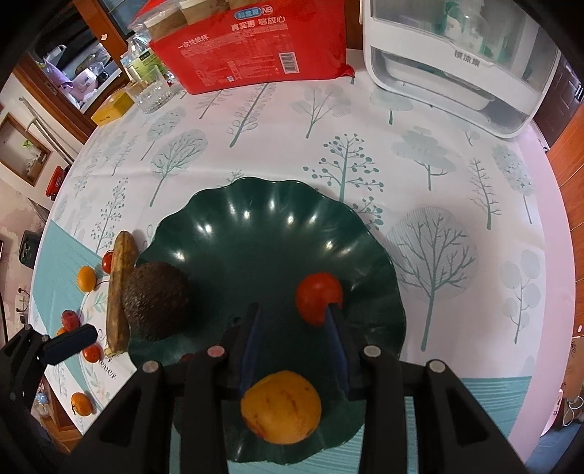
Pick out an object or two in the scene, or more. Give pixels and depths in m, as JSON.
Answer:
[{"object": "orange", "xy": [281, 405], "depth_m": 0.104}, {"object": "red tomato", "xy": [318, 297], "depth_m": 0.144}]

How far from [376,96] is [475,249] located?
227 millimetres

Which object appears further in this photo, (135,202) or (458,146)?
(135,202)

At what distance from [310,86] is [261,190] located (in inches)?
8.15

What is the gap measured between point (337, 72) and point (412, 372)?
362mm

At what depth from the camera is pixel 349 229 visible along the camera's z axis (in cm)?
16.1

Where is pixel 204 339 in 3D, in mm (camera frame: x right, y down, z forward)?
(-75, 76, 169)

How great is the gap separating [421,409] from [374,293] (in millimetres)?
96

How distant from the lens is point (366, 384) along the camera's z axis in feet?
0.217

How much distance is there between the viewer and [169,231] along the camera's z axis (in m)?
0.189

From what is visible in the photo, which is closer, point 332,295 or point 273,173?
point 332,295

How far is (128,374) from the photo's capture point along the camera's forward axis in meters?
0.176

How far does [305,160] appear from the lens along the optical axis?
213mm

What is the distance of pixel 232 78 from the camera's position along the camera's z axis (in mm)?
265

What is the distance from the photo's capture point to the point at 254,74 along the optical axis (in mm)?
258

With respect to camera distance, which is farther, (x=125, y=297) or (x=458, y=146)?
(x=458, y=146)

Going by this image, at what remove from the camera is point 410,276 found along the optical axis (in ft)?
0.539

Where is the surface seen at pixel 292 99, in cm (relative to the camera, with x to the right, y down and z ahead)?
(-0.1, -20.5, 25.1)
